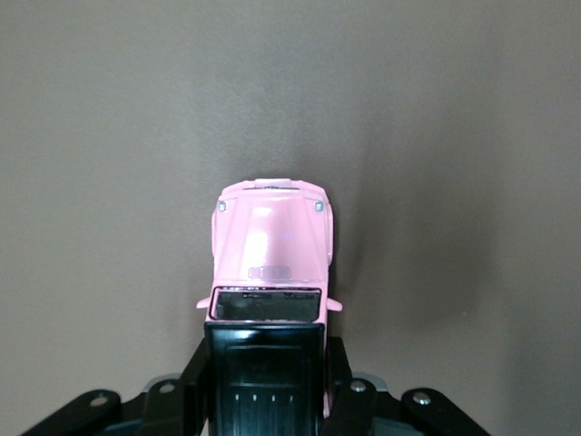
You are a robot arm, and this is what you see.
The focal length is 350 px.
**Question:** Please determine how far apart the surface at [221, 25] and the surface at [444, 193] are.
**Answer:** ~13 cm

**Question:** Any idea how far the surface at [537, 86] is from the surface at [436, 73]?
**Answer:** I'd say 5 cm.

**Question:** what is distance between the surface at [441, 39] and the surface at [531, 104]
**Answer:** About 5 cm apart.

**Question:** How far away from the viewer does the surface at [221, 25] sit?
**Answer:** 16 cm.

